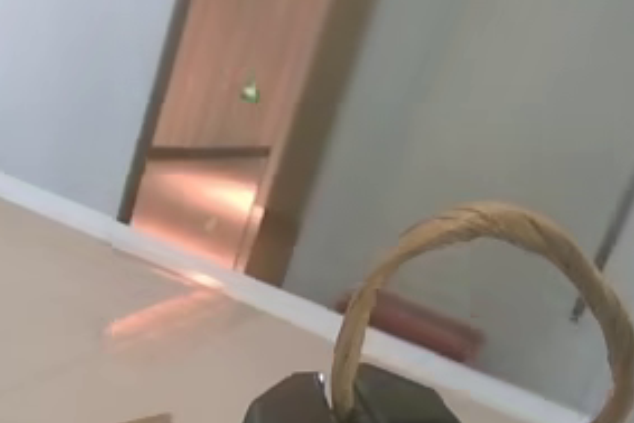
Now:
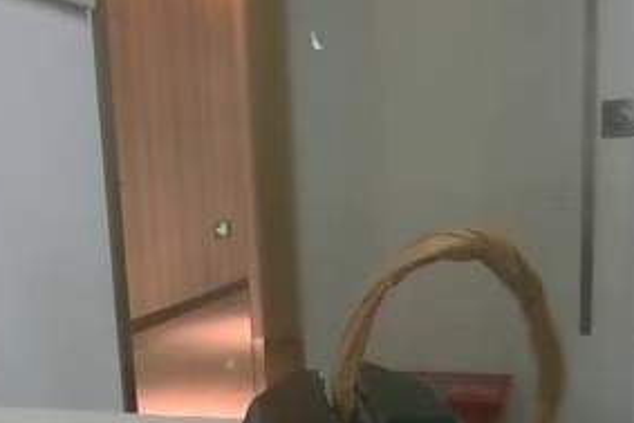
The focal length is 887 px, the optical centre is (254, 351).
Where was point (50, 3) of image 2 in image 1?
out of view
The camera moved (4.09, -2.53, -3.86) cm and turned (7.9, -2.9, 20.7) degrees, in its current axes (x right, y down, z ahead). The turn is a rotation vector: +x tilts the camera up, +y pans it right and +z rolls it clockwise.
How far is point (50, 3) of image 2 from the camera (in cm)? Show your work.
Same point in image 1: out of view, so can't triangulate
Depth ≈ 119.3 cm
